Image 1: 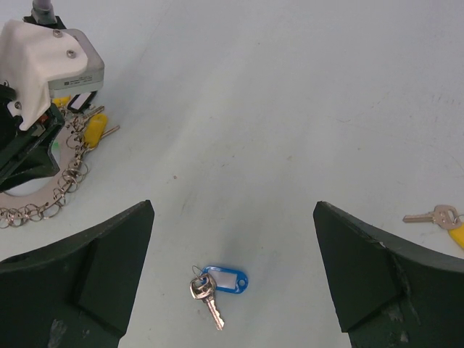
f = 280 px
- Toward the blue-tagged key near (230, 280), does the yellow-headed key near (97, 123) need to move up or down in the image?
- Down
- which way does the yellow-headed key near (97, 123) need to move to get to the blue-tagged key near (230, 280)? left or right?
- Right
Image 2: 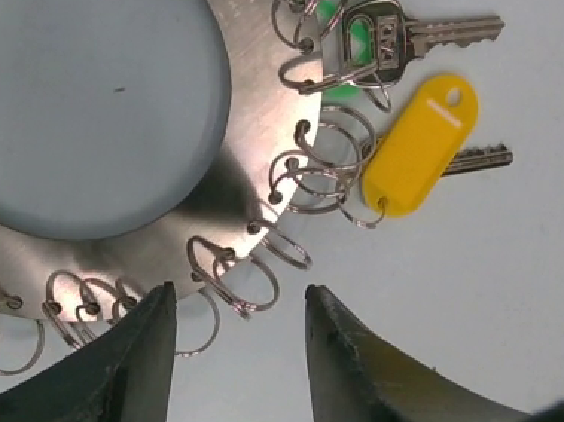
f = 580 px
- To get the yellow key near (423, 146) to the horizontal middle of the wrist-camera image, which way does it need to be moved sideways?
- Left
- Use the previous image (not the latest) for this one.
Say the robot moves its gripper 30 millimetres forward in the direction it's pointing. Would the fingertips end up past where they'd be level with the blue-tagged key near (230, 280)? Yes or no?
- Yes
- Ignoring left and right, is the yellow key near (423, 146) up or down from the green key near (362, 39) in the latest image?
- Down
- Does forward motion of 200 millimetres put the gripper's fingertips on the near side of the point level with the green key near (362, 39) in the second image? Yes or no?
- No
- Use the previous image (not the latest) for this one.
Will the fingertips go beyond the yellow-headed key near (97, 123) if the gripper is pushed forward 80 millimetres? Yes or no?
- No
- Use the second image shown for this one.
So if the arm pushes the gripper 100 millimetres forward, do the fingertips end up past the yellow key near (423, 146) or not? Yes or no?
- Yes
